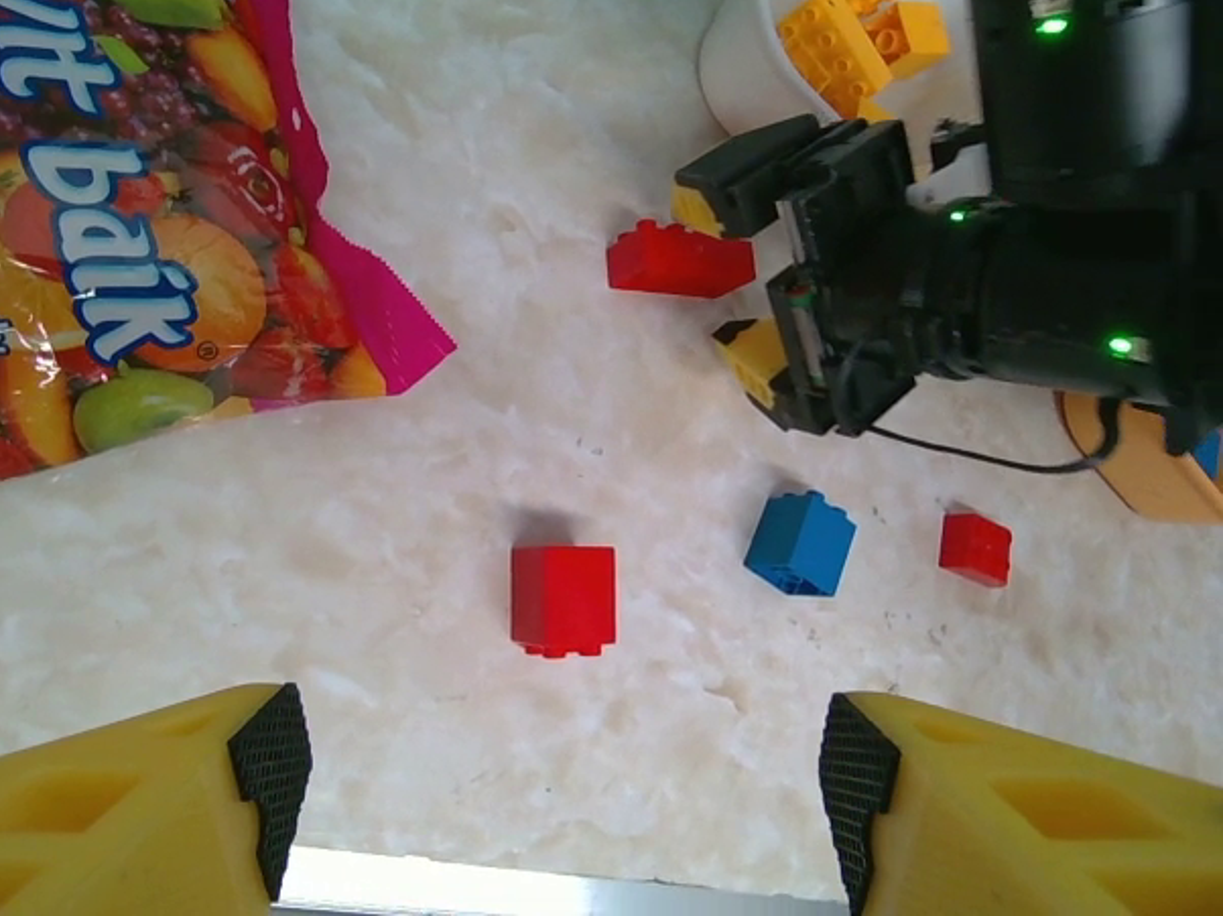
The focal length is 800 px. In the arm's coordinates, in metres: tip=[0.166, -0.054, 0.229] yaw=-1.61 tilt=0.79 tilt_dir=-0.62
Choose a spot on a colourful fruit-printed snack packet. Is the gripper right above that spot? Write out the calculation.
Colourful fruit-printed snack packet: at (106, 246)
Spot straight below the gripper: (266, 626)
Error right in the image ≈ -0.060 m
Error up in the image ≈ 0.111 m
Image right, in the arm's axes = (cos(yaw), sin(yaw)) = (cos(-1.61), sin(-1.61)) = (-0.039, -0.999)
Image up, in the arm's axes = (-sin(yaw), cos(yaw)) = (0.999, -0.039)
Move = error right × image right + error up × image up = -0.060 × (-0.039, -0.999) + 0.111 × (0.999, -0.039) = (0.113, 0.056) m
New position = tip + move = (0.166, -0.054) + (0.113, 0.056) = (0.279, 0.002) m
Length of the move = √(0.113² + 0.056²) = 0.126 m
Lined up (within 0.02 m)? 0.126 ≥ 0.02, so no
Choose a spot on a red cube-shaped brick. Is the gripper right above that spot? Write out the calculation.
Red cube-shaped brick: at (563, 598)
Spot straight below the gripper: (266, 626)
Error right in the image ≈ 0.104 m
Error up in the image ≈ 0.010 m
Image right, in the arm's axes = (cos(yaw), sin(yaw)) = (cos(-1.61), sin(-1.61)) = (-0.039, -0.999)
Image up, in the arm's axes = (-sin(yaw), cos(yaw)) = (0.999, -0.039)
Move = error right × image right + error up × image up = 0.104 × (-0.039, -0.999) + 0.010 × (0.999, -0.039) = (0.006, -0.104) m
New position = tip + move = (0.166, -0.054) + (0.006, -0.104) = (0.172, -0.158) m
Length of the move = √(0.006² + (-0.104)²) = 0.104 m
Lined up (within 0.02 m)? 0.104 ≥ 0.02, so no
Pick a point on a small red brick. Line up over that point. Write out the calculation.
Small red brick: at (976, 547)
Spot straight below the gripper: (266, 626)
Error right in the image ≈ 0.372 m
Error up in the image ≈ 0.035 m
Image right, in the arm's axes = (cos(yaw), sin(yaw)) = (cos(-1.61), sin(-1.61)) = (-0.039, -0.999)
Image up, in the arm's axes = (-sin(yaw), cos(yaw)) = (0.999, -0.039)
Move = error right × image right + error up × image up = 0.372 × (-0.039, -0.999) + 0.035 × (0.999, -0.039) = (0.020, -0.373) m
New position = tip + move = (0.166, -0.054) + (0.020, -0.373) = (0.186, -0.427) m
Length of the move = √(0.020² + (-0.373)²) = 0.374 m
Lined up to begin with (within 0.02 m)? 0.374 ≥ 0.02, so no
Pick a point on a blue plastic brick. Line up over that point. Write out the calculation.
Blue plastic brick: at (801, 543)
Spot straight below the gripper: (266, 626)
Error right in the image ≈ 0.228 m
Error up in the image ≈ 0.034 m
Image right, in the arm's axes = (cos(yaw), sin(yaw)) = (cos(-1.61), sin(-1.61)) = (-0.039, -0.999)
Image up, in the arm's axes = (-sin(yaw), cos(yaw)) = (0.999, -0.039)
Move = error right × image right + error up × image up = 0.228 × (-0.039, -0.999) + 0.034 × (0.999, -0.039) = (0.025, -0.229) m
New position = tip + move = (0.166, -0.054) + (0.025, -0.229) = (0.191, -0.283) m
Length of the move = √(0.025² + (-0.229)²) = 0.230 m
Lined up to begin with (within 0.02 m)? 0.230 ≥ 0.02, so no
